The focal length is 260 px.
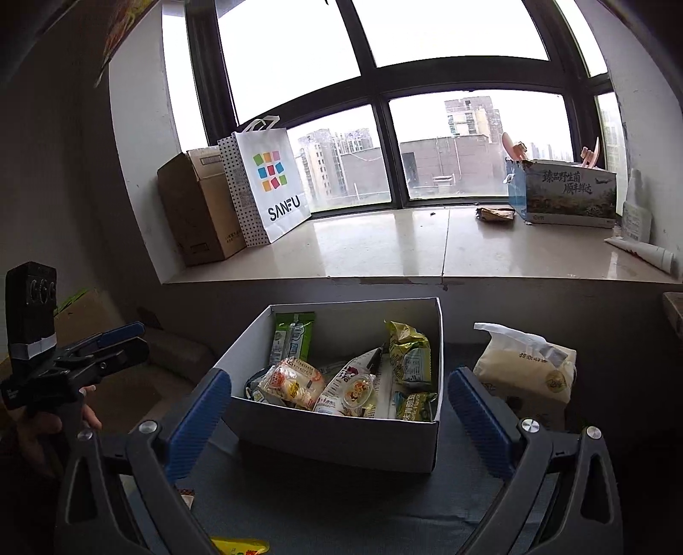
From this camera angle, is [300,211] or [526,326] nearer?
[526,326]

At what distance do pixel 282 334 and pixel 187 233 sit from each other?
643mm

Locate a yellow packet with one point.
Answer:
[239, 545]

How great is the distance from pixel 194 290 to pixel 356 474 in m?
0.674

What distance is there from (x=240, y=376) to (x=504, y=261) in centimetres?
46.6

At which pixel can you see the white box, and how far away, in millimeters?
[341, 440], 241 millimeters

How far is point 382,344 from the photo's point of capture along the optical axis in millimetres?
408

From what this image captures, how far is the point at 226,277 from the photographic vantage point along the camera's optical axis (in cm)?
63.8

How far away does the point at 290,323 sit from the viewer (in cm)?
44.2

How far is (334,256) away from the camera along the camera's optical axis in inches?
22.69

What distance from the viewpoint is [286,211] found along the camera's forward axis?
91.2 cm

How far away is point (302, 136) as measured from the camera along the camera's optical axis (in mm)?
912

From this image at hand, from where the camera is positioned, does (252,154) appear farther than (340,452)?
Yes

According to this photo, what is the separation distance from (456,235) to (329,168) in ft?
2.089

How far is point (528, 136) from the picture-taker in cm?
57.8

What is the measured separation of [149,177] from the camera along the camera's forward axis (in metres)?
0.709

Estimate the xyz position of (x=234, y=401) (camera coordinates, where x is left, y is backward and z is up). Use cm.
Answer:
(11.8, -26.9, -12.2)

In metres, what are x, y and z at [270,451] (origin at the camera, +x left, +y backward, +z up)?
(0.093, -0.319, -0.221)

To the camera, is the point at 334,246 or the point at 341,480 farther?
the point at 334,246
